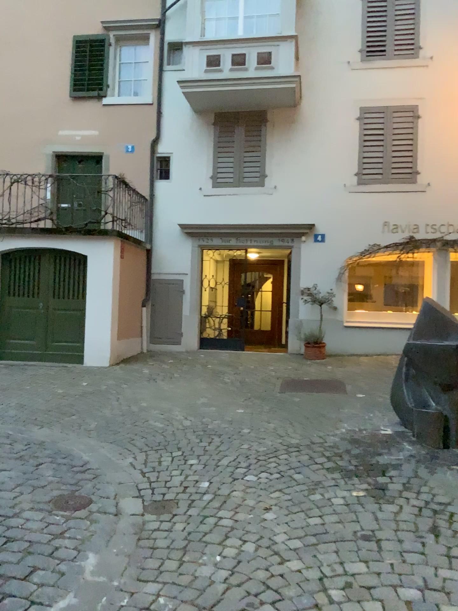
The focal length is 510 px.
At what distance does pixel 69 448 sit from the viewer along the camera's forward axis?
432cm

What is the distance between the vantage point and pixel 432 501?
3.10 meters

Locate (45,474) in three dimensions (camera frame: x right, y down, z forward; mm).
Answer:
(-1337, 1288, 3711)

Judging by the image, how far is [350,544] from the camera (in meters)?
2.63

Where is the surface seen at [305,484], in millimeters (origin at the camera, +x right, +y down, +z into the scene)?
(523, 1257, 3434)

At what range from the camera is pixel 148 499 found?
3.35m

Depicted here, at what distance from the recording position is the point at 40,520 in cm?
296

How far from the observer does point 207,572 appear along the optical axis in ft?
8.03

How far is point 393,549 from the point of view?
2.57 metres

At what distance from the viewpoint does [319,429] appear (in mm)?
4625

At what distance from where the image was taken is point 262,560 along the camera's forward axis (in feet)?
8.27

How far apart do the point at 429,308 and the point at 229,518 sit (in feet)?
9.10

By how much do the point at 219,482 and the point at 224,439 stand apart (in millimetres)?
966

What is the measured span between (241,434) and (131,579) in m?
2.32

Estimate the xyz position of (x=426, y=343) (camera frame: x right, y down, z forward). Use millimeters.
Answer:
(1634, 368, 4164)
